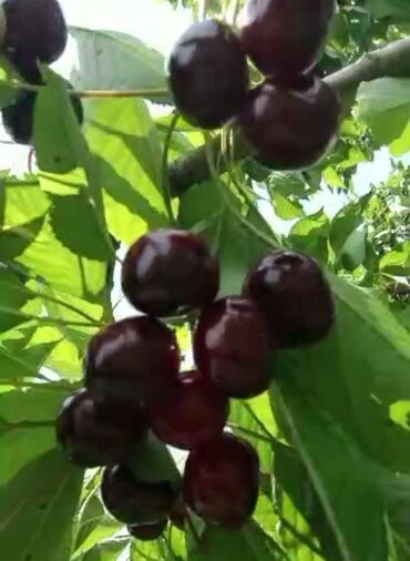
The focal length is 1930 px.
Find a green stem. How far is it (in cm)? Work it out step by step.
Pixel: (102, 92)
Endpoints: (12, 84), (168, 94)
Span in the image = √((168 − 12)² + (94 − 84)²) = 156 px
Physical span ≈ 4.2 cm
Distance from the camera = focal length × physical span ÷ span in the image = 1930 × 4.2 ÷ 156 = 52.0 cm
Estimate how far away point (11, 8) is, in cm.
54.1
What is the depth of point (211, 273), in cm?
47.6
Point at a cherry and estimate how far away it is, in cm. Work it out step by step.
Pixel: (208, 74)
Endpoints: (208, 20), (208, 128)
Span in the image = 128 − 20 = 108 px
Physical span ≈ 2.7 cm
Distance from the camera = focal length × physical span ÷ span in the image = 1930 × 2.7 ÷ 108 = 48.2 cm
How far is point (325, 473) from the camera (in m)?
0.483
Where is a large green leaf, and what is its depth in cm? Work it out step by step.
Pixel: (127, 165)
Endpoints: (115, 100), (140, 234)
Span in the image = √((140 − 115)² + (234 − 100)²) = 136 px
Physical span ≈ 3.6 cm
Distance from the camera = focal length × physical span ÷ span in the image = 1930 × 3.6 ÷ 136 = 51.1 cm
